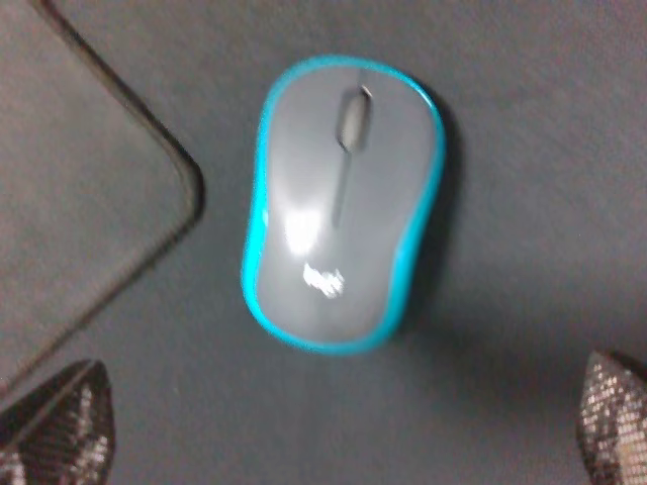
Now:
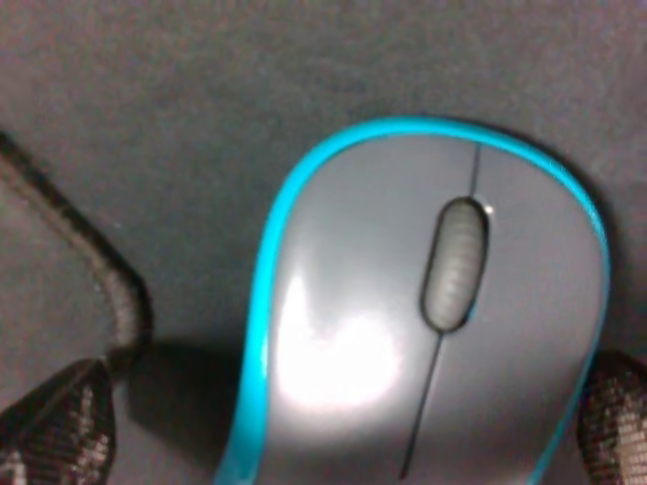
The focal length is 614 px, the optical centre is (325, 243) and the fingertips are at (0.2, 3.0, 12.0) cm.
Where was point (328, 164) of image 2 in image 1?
[289, 87]
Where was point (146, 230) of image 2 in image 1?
[201, 138]
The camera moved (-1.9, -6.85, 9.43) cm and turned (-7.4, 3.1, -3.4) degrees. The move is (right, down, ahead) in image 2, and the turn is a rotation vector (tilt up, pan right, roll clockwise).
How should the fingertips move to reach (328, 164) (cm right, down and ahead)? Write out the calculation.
Same point in image 1: (289, 87)
Lens distortion: small
Corrected for the turn = (289, 87) rotated by (7.4, -3.1, 3.4) degrees = (265, -5)
Shift in y = -5 - 164 = -169 px
Pixels from centre = -5 - 243 = -248 px
Depth = (focal length · move down - pixels from centre · move ahead) / shift = (614 · (-6.85) - (-248) · 9.43) / (-169) = (-4205.9 - (-2338.64)) / (-169) = -1867.26 / (-169) = 11.0 cm
Right of the camera = (x - centre x) · depth / focal length = (328 - 325) · 11.0 / 614 = 0.1 cm
Down from the camera = (y - centre y) · depth / focal length = (164 - 243) · 11.0 / 614 = -1.4 cm
From the fingertips = (right, down, depth) - fingertips = (0.1, -1.4, 11.0) - (0.2, 3.0, 12.0) = (-0.1, -4.4, -1.0) cm
Between the fingers? no
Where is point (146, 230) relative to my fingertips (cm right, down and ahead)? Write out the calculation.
Same point in image 1: (201, 138)
Lens distortion: small
Corrected for the turn = (201, 138) rotated by (7.4, -3.1, 3.4) degrees = (171, 44)
Shift in y = 44 - 230 = -186 px
Pixels from centre = 44 - 243 = -199 px
Depth = (focal length · move down - pixels from centre · move ahead) / shift = (614 · (-6.85) - (-199) · 9.43) / (-186) = (-4205.9 - (-1876.57)) / (-186) = -2329.33 / (-186) = 12.5 cm
Right of the camera = (x - centre x) · depth / focal length = (146 - 325) · 12.5 / 614 = -3.6 cm
Down from the camera = (y - centre y) · depth / focal length = (230 - 243) · 12.5 / 614 = -0.3 cm
From the fingertips = (right, down, depth) - fingertips = (-3.6, -0.3, 12.5) - (0.2, 3.0, 12.0) = (-3.8, -3.3, 0.5) cm
Between the fingers? no
